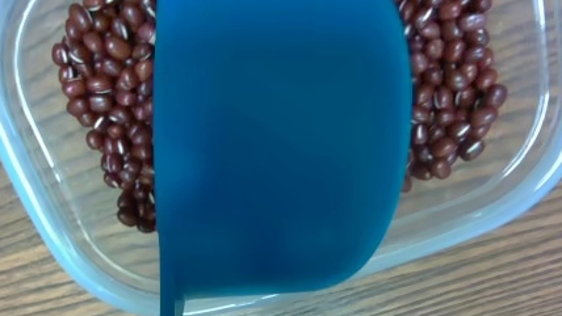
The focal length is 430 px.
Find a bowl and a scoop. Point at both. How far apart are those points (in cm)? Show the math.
Bowl: pixel (544, 16), depth ≈ 17.2 cm
Scoop: pixel (285, 84), depth ≈ 11.6 cm
Gap across the image ≈ 12.2 cm
Depth gap = 17.2 - 11.6 = 5.6 cm
Total distance = √(gap across the image² + depth gap²) = √(12.2² + 5.6²) = 13.4 cm
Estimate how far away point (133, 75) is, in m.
0.140
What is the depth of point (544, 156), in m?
0.120
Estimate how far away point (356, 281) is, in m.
0.211
